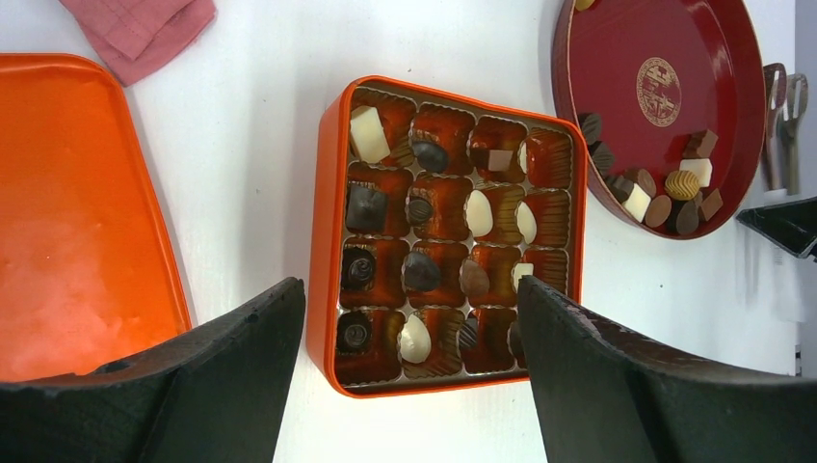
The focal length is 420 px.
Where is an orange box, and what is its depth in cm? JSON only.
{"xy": [427, 115], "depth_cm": 27.0}
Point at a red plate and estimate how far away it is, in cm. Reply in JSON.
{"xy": [631, 42], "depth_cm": 40.3}
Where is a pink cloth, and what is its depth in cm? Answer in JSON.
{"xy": [140, 31], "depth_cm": 22.6}
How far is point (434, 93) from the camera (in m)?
0.251
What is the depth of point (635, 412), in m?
0.070
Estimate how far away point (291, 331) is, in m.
0.130
